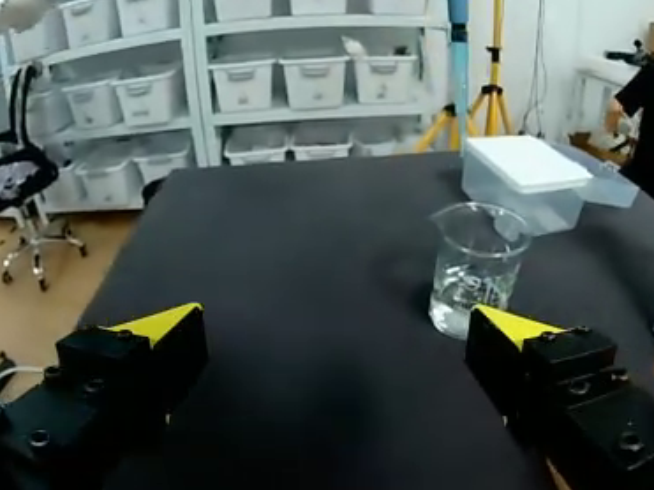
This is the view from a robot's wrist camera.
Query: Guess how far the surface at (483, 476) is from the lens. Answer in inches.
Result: 6.5
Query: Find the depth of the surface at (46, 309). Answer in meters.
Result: 1.266
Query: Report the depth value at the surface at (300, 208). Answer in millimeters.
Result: 422
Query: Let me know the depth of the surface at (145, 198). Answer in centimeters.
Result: 156.1
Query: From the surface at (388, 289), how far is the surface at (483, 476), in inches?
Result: 6.8
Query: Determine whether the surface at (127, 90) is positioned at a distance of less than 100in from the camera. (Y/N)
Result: Y
